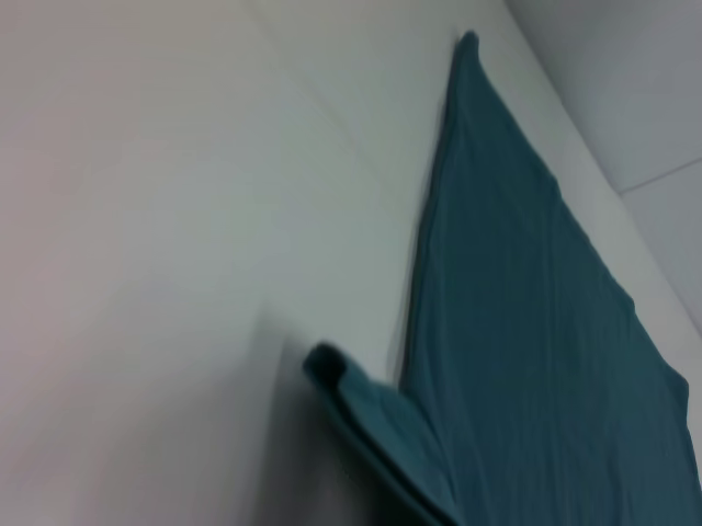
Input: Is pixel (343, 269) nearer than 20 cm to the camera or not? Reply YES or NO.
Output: NO
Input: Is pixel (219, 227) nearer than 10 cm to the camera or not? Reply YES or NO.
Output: NO
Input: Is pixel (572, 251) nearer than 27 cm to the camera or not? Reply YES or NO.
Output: NO
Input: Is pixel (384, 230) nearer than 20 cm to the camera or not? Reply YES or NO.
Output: NO
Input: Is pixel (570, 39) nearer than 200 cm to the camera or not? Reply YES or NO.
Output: YES
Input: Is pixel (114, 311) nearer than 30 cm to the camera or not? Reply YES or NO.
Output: YES
